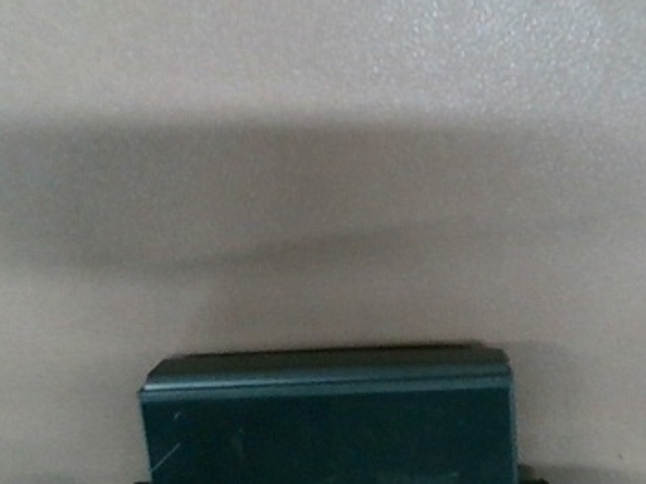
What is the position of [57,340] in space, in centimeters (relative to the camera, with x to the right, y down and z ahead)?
(-5.4, 2.0, 15.0)

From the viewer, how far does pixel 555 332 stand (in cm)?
13.8

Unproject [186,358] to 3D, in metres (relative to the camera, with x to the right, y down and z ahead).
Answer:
(-0.027, 0.023, 0.145)

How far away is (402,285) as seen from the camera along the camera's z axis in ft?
0.46

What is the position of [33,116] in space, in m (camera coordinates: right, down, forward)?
(-0.055, -0.024, 0.141)

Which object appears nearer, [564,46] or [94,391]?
[564,46]

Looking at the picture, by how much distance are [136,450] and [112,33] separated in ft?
0.28

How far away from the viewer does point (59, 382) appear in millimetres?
152

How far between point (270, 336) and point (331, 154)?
0.04 m

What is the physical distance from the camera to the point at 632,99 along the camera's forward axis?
0.13 metres

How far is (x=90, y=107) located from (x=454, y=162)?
70 mm

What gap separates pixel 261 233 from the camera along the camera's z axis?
0.462ft

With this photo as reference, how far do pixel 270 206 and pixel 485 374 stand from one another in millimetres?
52

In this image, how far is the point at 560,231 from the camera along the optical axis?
13.4 cm

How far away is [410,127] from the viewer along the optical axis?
13.4 cm

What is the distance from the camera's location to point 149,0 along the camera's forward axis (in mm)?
134

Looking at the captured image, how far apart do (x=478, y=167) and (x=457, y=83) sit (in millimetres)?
16

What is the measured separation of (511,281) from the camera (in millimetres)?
137

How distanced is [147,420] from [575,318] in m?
0.08
